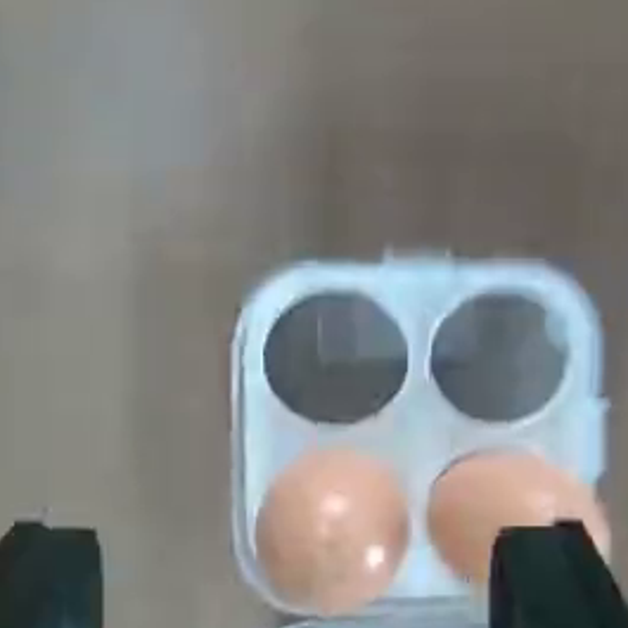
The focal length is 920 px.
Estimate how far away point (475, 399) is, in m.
0.273
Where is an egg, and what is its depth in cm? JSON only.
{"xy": [332, 524], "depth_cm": 23.9}
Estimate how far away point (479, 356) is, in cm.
28.0
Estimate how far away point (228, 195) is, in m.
0.274
